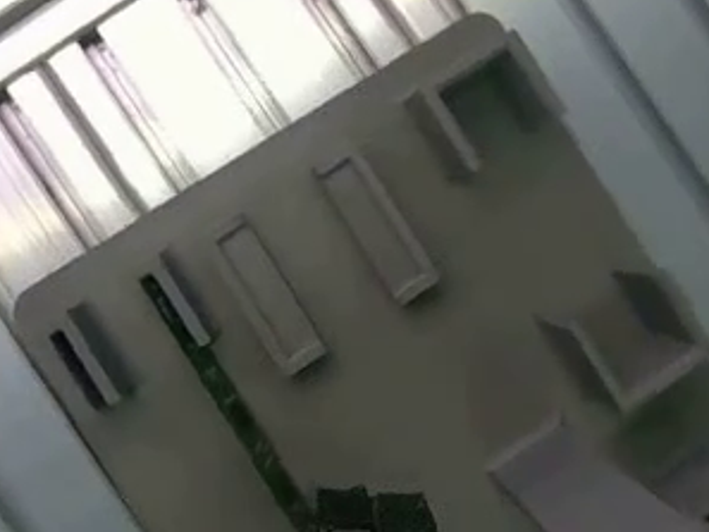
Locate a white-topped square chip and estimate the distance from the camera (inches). I can't answer that: there isn't a white-topped square chip in the photo.
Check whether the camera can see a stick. yes
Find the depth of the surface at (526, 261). 13.7 in
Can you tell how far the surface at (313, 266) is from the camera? 13.4 in
